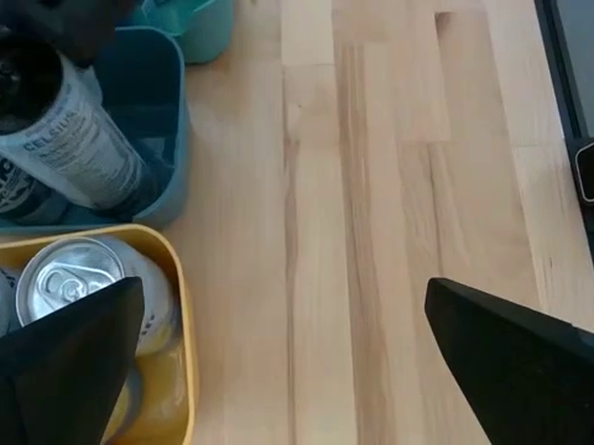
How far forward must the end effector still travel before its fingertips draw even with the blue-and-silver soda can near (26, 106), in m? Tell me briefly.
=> About 0.097 m.
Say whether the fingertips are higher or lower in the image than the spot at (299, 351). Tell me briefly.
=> The fingertips are higher in the image.
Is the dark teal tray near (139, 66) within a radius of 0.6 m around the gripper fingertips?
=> yes
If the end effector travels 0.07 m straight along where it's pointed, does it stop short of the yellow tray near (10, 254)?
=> yes
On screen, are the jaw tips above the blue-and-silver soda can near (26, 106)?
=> No.
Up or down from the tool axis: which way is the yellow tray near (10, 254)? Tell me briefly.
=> The gripper should go down.
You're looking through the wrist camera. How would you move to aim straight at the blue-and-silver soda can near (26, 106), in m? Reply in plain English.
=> Needs 0.118 m to the left and 0.045 m up to point at the blue-and-silver soda can near (26, 106).
